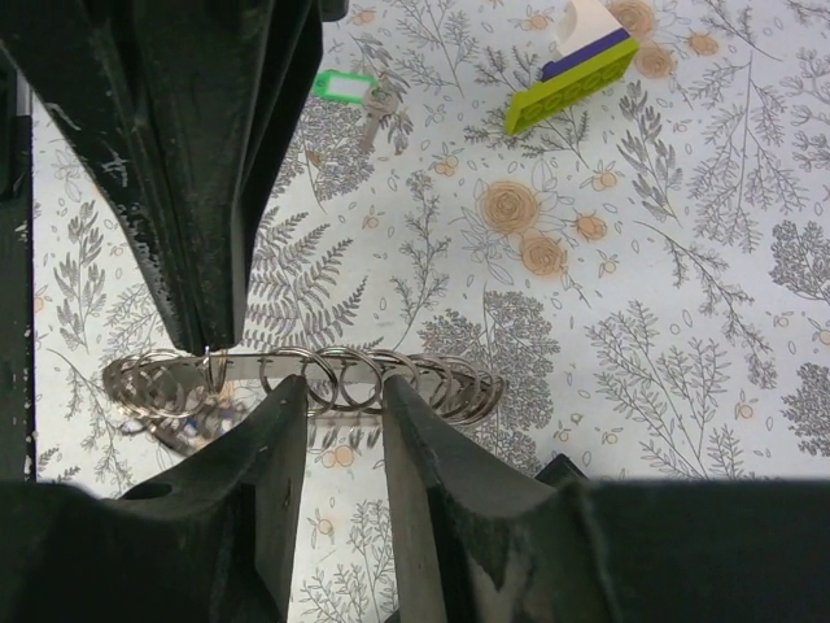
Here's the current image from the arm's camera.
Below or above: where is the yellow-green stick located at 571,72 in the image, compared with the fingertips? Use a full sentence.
The yellow-green stick located at 571,72 appears above the fingertips in the image.
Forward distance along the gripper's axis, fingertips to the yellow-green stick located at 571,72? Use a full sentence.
Measured along the approach axis, the fingertips are short of the yellow-green stick located at 571,72 by 282 mm.
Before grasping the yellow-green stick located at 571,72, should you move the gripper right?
yes
